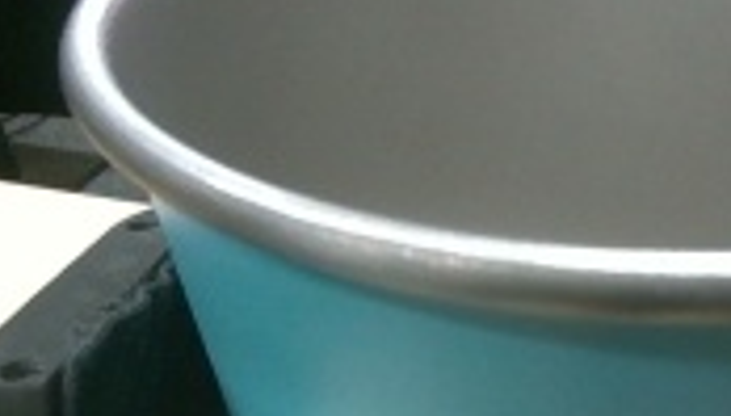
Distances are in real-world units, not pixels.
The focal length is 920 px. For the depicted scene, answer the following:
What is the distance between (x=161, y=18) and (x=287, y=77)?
0.02m

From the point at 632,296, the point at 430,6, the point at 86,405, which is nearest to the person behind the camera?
the point at 632,296

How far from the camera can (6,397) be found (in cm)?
6.5

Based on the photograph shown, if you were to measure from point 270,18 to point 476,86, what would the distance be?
0.03 meters

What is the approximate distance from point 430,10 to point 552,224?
0.03m

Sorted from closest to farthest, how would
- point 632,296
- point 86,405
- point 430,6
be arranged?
point 632,296
point 86,405
point 430,6

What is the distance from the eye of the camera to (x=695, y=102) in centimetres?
10.5

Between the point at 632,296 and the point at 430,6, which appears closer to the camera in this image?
the point at 632,296

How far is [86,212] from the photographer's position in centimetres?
44.0

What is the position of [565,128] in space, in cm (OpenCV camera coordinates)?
(2.6, -1.0, 11.4)

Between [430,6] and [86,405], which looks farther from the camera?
[430,6]

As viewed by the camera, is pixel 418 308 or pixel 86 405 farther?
pixel 86 405

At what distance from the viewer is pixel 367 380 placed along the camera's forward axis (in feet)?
0.17

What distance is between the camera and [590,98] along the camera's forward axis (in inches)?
4.39

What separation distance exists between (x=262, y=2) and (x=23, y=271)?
13.64 inches

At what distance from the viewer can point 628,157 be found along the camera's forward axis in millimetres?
114

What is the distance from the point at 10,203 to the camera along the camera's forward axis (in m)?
0.46

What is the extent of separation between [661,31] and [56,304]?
71mm

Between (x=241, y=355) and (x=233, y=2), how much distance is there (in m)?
0.04

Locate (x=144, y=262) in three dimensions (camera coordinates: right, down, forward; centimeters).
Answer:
(-1.8, 0.4, 8.0)

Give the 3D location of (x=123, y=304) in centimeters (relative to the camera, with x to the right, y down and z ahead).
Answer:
(-1.8, 0.7, 7.4)

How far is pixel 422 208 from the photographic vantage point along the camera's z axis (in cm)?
11.2

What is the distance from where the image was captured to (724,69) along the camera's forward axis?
100 mm
